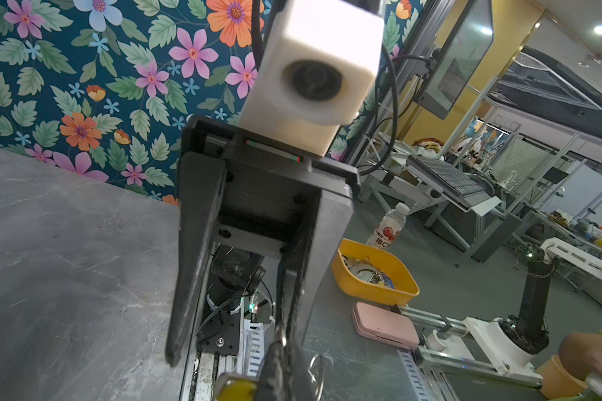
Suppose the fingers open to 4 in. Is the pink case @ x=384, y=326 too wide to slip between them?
No
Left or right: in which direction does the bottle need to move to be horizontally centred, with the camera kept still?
left
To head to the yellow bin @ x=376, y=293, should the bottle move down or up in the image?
down
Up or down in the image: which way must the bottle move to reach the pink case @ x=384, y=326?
down
